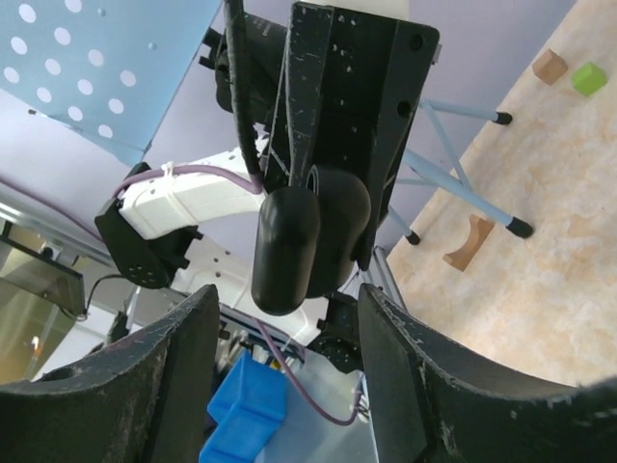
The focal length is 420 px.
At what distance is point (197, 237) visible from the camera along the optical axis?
0.518m

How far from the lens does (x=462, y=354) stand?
0.086 m

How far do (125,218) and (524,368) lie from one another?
440 millimetres

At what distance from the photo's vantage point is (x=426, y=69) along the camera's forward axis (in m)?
0.202

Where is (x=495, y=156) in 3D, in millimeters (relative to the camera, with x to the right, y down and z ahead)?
(286, -114, 643)

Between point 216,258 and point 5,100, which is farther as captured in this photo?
point 5,100

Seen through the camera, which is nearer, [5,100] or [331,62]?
[331,62]

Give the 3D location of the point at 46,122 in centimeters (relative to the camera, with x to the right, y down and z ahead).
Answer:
(-47.0, -19.5, 73.3)

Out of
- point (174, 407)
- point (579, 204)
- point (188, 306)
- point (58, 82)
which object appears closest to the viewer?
point (174, 407)

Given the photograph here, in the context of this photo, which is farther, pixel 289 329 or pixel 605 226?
pixel 289 329

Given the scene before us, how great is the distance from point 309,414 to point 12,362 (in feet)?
14.094

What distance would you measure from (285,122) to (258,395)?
74.8 cm

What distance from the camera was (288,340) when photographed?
920 mm

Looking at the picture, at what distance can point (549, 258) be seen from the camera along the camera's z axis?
45.5 centimetres

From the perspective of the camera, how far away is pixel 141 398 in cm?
7.1

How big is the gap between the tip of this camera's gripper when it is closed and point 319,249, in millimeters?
27

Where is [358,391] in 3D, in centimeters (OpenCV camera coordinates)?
(7.8, 25.3, 66.0)

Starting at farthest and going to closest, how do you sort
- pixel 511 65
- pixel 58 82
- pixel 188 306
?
pixel 511 65, pixel 58 82, pixel 188 306

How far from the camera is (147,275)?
0.486 meters

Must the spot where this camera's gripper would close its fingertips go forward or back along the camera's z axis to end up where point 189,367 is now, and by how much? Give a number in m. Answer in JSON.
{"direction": "back", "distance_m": 0.046}

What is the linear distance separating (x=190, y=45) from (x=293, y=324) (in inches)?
14.01

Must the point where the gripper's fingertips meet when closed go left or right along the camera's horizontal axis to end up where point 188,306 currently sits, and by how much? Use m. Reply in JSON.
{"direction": "left", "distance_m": 0.027}

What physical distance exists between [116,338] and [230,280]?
38.6 cm

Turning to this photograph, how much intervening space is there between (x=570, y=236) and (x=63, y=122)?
2.084ft

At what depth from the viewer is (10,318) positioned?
12.362 ft

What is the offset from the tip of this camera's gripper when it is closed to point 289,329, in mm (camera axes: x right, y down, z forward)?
(-17, 104, 387)

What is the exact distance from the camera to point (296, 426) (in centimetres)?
80.1
